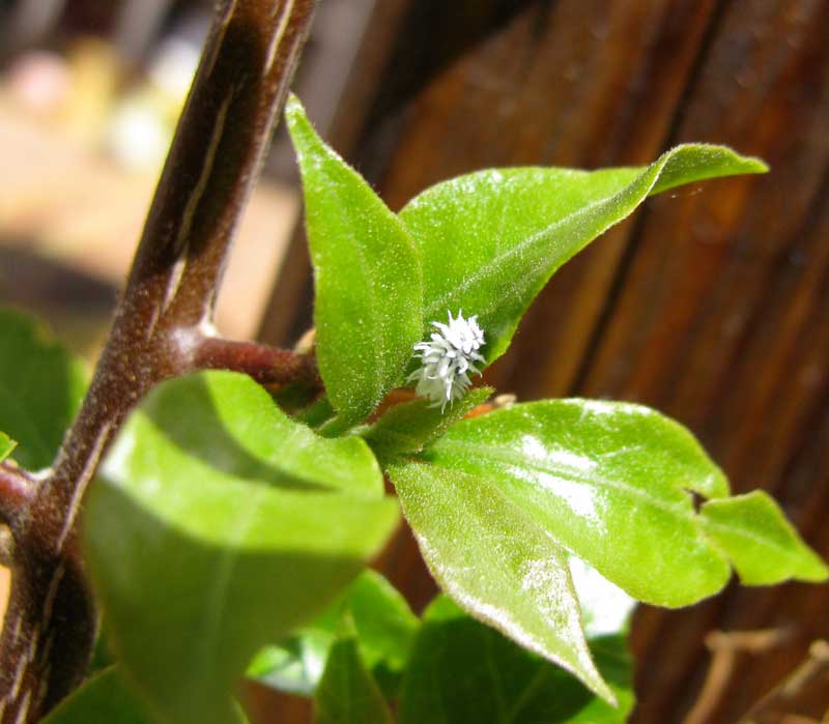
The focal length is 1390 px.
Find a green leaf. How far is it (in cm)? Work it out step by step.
Pixel: (534, 228)
Opposite edges: (425, 274), (758, 160)
Size in the image = sqrt((758 - 425)^2 + (274 - 160)^2) = 352 px
True size: about 3.0 cm
Depth = focal length * true size / size in the image = 1390 * 3.0 / 352 = 11.8 cm
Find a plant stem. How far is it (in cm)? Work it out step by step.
Pixel: (255, 362)
Opposite edges: (193, 349), (318, 374)
Size in the image = sqrt((318 - 193)^2 + (374 - 349)^2) = 127 px
True size: about 1.1 cm
Depth = focal length * true size / size in the image = 1390 * 1.1 / 127 = 12.0 cm
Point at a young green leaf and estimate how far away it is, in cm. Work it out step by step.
Pixel: (622, 496)
Opposite edges: (457, 425), (821, 577)
Size in the image = sqrt((821 - 457)^2 + (577 - 425)^2) = 394 px
True size: about 3.4 cm
Depth = focal length * true size / size in the image = 1390 * 3.4 / 394 = 12.0 cm
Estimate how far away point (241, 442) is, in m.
0.097
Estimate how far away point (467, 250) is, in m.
0.118
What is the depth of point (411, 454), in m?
0.118
